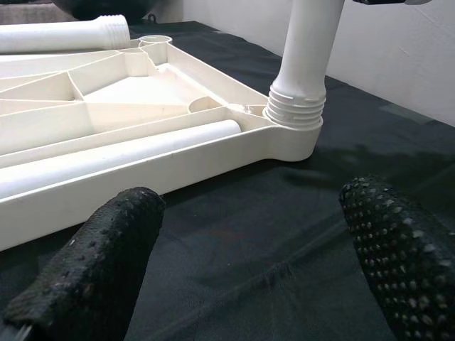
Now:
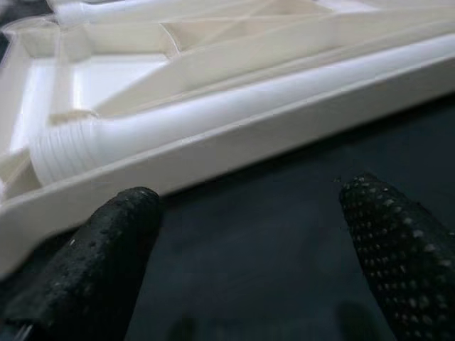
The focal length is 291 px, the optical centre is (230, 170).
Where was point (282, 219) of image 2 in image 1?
out of view
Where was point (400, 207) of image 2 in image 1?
on the gripper
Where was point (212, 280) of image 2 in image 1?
out of view
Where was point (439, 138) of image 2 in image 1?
hidden
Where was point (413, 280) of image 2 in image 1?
on the gripper
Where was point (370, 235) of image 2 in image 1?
on the gripper
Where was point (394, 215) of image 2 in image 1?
on the gripper
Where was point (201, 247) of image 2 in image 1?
out of view
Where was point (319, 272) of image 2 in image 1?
out of view
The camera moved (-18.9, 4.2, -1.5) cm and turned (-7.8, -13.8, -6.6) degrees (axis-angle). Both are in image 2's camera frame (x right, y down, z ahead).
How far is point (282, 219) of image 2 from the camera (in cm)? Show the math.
In image 1: out of view, so can't triangulate
Estimated depth ≈ 16.8 cm
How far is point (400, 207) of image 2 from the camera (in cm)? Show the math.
In image 1: it moves with the camera, so can't triangulate
Estimated depth ≈ 7.1 cm
